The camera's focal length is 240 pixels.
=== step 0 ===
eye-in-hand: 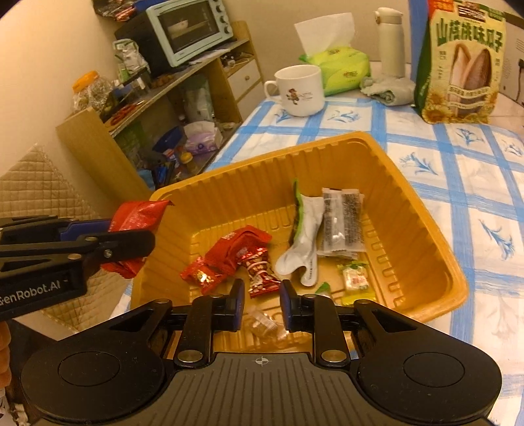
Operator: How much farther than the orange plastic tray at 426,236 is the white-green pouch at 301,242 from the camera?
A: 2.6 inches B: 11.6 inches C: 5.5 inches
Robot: A
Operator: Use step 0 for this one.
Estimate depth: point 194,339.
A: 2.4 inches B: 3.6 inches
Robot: A
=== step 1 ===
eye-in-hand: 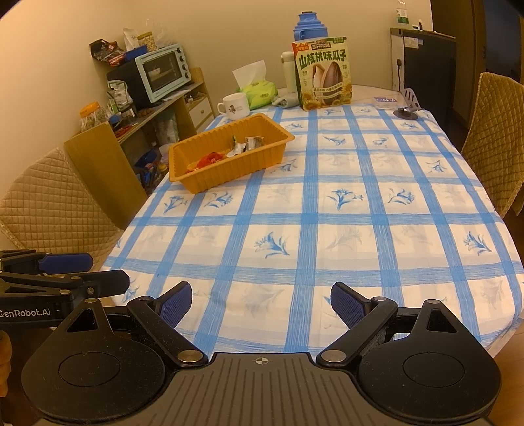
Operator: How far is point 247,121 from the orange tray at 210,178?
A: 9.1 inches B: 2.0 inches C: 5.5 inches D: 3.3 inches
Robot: A
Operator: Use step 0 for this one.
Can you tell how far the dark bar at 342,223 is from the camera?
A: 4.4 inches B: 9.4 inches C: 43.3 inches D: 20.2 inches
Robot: B
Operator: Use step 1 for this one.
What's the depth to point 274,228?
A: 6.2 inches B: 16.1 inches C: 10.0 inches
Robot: B
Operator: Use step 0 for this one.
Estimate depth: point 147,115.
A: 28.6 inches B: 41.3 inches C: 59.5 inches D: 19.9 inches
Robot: B
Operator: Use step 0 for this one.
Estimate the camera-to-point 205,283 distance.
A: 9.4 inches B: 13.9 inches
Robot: A
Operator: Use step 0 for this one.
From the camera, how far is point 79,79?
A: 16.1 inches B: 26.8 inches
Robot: B
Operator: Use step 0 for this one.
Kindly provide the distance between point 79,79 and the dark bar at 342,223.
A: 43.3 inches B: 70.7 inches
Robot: A
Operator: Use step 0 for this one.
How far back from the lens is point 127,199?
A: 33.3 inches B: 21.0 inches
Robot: A
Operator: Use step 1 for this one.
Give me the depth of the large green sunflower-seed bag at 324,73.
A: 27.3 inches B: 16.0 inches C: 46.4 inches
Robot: A
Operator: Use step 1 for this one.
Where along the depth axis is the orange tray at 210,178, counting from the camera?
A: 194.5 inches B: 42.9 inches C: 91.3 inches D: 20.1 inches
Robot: D
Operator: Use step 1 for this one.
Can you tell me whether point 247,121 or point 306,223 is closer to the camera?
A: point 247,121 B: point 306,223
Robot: B
